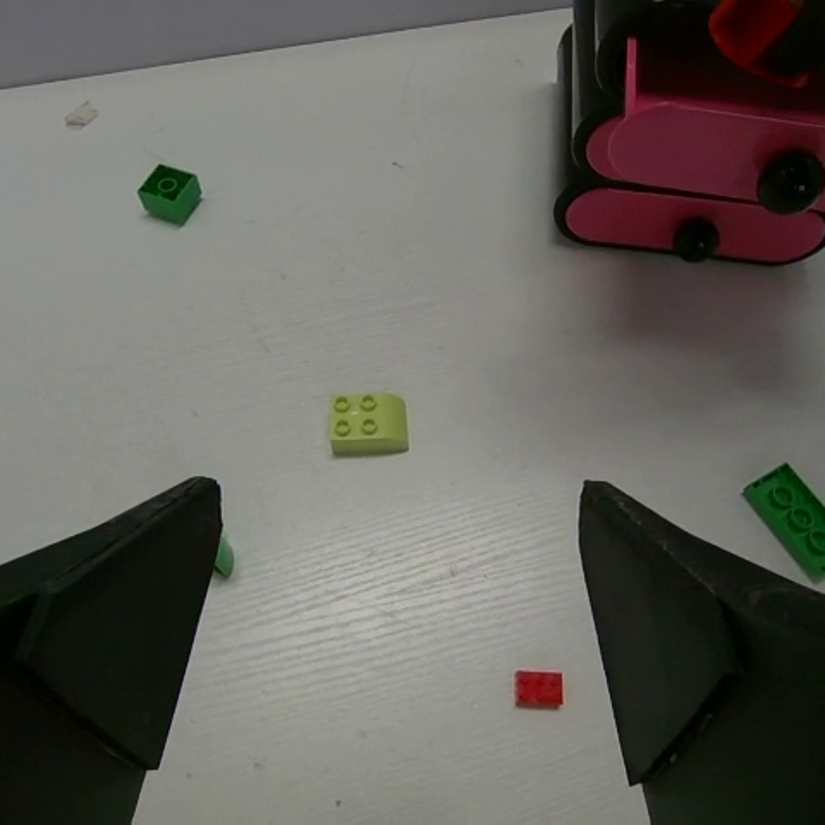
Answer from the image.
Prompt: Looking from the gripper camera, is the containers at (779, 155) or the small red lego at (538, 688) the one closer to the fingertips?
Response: small red lego

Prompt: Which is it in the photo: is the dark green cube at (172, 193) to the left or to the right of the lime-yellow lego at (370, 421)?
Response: left

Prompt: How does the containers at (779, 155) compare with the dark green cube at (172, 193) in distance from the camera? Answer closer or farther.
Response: closer

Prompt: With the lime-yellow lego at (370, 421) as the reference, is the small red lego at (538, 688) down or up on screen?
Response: down

